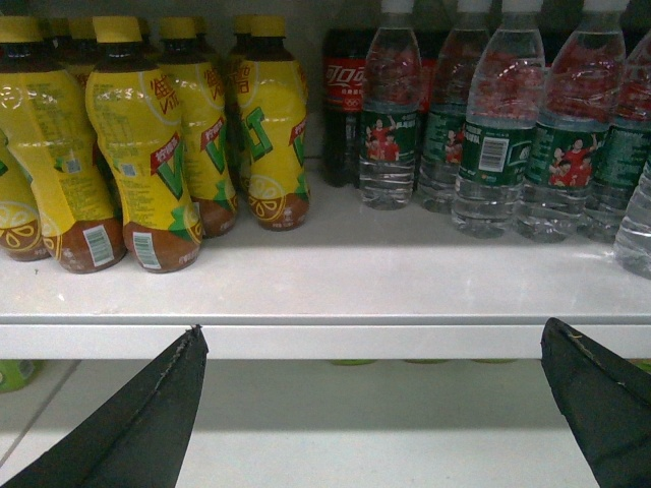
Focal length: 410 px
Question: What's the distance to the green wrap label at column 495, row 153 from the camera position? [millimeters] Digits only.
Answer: 382

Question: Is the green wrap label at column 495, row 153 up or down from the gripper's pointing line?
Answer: down

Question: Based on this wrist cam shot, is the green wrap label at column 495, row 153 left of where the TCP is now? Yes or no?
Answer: no

